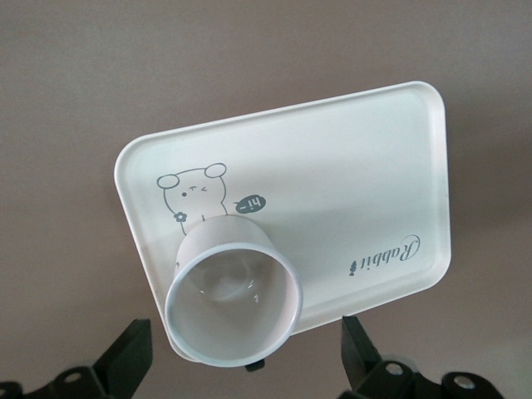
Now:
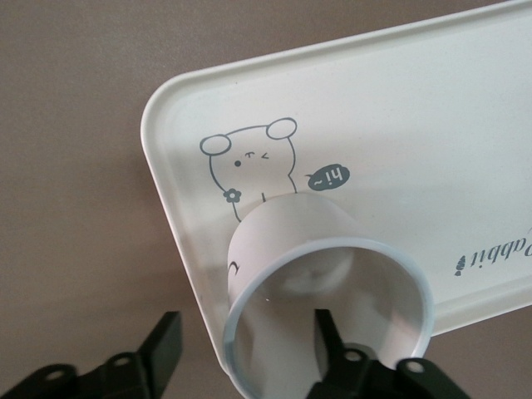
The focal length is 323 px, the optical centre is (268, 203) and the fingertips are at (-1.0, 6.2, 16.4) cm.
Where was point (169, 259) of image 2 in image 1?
[134, 263]
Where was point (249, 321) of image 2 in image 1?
[187, 304]
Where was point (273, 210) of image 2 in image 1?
[206, 226]
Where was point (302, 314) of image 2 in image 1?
[229, 303]
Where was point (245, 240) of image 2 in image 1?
[185, 247]
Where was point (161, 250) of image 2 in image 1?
[127, 257]
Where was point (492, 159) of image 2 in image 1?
[370, 191]
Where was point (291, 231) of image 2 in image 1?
[213, 239]
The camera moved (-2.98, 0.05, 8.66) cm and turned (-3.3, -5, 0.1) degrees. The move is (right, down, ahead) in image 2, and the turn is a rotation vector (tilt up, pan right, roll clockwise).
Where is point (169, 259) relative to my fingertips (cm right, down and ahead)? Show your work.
Same point in image 1: (134, 263)
Lens distortion: small
With the camera's turn undone = (134, 263) rotated by (3.3, 5, -0.1) degrees = (167, 243)
Disparity in y = 243 - 259 = -16 px
Pixels from centre = 243 - 203 = 40 px
Depth = (focal length × move down - pixels from centre × move ahead) / disparity = (323 × 0.05 - 40 × 8.66) / (-16) = (16.15 - 346.4) / (-16) = -330.25 / (-16) = 20.6 cm
Right of the camera = (x - centre x) × depth / focal length = (169 - 268) × 20.6 / 323 = -6.3 cm
Down from the camera = (y - centre y) × depth / focal length = (259 - 203) × 20.6 / 323 = 3.6 cm
Offset = (right, down, depth) - fingertips = (-6.3, 3.6, 20.6) - (-1.0, 6.2, 16.4) = (-5.3, -2.6, 4.2) cm
Between the fingers? no
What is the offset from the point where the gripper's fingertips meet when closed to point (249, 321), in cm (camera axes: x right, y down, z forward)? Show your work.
Same point in image 1: (187, 304)
Lens distortion: small
With the camera's turn undone = (187, 304) rotated by (3.3, 5, -0.1) degrees = (218, 282)
Disparity in y = 282 - 321 = -39 px
Pixels from centre = 282 - 203 = 79 px
Depth = (focal length × move down - pixels from centre × move ahead) / disparity = (323 × 0.05 - 79 × 8.66) / (-39) = (16.15 - 684.14) / (-39) = -667.99 / (-39) = 17.1 cm
Right of the camera = (x - centre x) × depth / focal length = (249 - 268) × 17.1 / 323 = -1.0 cm
Down from the camera = (y - centre y) × depth / focal length = (321 - 203) × 17.1 / 323 = 6.2 cm
Offset = (right, down, depth) - fingertips = (-1.0, 6.2, 17.1) - (-1.0, 6.2, 16.4) = (0.0, 0.0, 0.7) cm
Between the fingers? maybe
